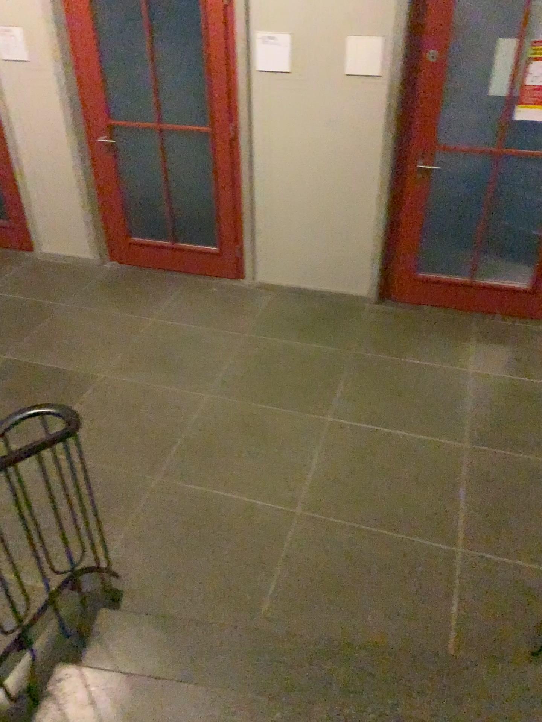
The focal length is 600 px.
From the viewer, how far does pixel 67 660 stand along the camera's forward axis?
83.2 inches

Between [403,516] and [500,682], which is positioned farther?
[403,516]

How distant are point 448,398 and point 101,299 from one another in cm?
260

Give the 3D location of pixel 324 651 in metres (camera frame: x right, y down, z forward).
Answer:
(0.20, 1.07, 2.16)

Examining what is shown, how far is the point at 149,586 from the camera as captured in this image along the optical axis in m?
2.49

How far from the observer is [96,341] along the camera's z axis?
4.04 m

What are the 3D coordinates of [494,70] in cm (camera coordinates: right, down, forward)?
(127, -160, 339)

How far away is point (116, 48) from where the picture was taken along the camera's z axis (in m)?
3.97

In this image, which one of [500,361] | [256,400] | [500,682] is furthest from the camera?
[500,361]

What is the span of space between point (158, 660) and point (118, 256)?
134 inches

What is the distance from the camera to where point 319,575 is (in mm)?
2551

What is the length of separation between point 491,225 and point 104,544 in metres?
2.96

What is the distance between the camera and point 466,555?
262 centimetres

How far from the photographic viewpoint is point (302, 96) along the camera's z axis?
370cm

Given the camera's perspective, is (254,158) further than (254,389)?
Yes

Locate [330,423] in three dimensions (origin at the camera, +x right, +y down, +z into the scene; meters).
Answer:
(0.34, 0.39, 3.33)

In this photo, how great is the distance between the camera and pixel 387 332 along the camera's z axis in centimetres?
407

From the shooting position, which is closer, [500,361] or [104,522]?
[104,522]

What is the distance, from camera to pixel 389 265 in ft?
13.9

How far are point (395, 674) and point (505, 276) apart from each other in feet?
9.15

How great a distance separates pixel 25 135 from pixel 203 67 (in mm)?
1486

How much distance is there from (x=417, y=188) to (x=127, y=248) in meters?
2.30

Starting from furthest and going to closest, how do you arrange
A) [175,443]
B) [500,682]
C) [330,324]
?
[330,324] > [175,443] > [500,682]
